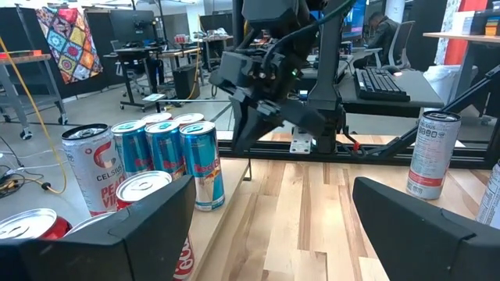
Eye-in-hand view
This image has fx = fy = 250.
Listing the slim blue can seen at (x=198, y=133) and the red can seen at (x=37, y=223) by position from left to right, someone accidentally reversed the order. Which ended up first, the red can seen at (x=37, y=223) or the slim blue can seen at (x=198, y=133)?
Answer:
the slim blue can
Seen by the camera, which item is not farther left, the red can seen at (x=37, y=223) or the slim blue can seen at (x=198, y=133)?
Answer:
the slim blue can
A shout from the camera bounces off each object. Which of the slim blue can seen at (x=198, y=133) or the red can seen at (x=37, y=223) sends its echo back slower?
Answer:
the slim blue can
